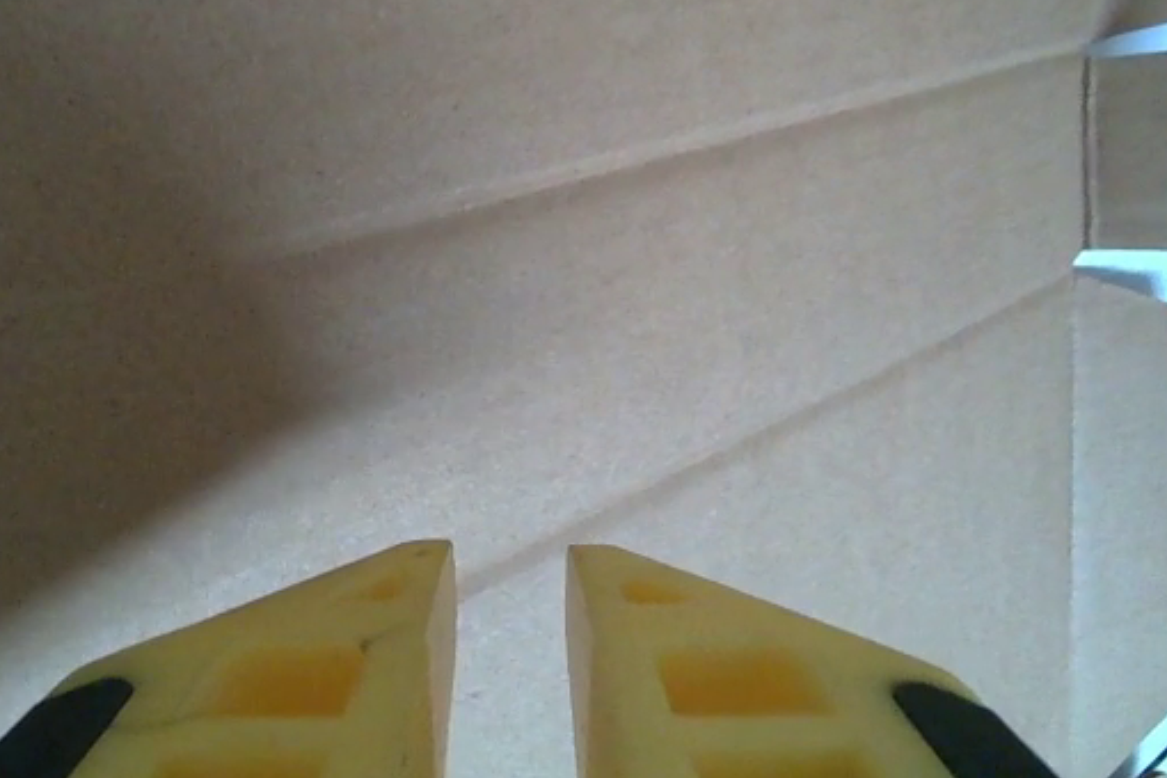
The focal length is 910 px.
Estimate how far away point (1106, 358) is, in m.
0.226
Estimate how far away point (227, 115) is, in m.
0.104
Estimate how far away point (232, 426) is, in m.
0.109
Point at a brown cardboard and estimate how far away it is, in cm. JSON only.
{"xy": [1158, 108], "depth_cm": 20.7}
